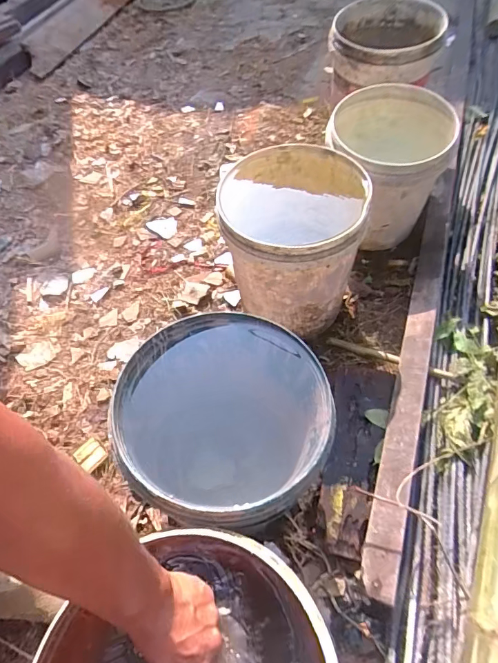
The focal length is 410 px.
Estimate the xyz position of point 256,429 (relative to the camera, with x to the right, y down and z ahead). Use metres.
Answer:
(0.015, 0.187, 0.773)

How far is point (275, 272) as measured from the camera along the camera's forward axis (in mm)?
805

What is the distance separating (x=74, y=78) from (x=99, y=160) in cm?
65.1

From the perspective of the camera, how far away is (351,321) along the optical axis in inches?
41.66

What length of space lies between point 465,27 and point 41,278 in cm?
210.2

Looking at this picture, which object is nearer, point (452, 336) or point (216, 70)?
point (452, 336)

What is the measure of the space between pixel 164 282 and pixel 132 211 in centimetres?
33.3

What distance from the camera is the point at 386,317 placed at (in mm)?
1034

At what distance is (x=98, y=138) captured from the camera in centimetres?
158.6

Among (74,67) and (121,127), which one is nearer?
(121,127)

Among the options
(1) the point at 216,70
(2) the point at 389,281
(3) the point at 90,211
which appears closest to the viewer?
(2) the point at 389,281

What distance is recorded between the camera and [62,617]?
1.444 ft

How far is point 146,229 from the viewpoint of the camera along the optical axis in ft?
4.241

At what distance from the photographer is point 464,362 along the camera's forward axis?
87.9cm

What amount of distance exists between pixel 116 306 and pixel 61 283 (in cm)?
19.1

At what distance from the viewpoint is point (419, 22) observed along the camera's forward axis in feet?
4.174

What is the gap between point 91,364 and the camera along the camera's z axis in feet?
3.401

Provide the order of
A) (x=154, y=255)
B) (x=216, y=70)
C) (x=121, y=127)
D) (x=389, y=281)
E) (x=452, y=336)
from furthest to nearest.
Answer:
(x=216, y=70)
(x=121, y=127)
(x=154, y=255)
(x=389, y=281)
(x=452, y=336)

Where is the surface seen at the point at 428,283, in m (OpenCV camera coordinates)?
(0.436, -0.116, 0.986)

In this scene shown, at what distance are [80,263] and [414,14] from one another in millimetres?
1295

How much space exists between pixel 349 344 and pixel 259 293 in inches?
10.78

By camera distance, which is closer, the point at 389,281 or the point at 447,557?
the point at 447,557

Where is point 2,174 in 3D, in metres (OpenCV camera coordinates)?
(-0.901, -0.576, 1.485)
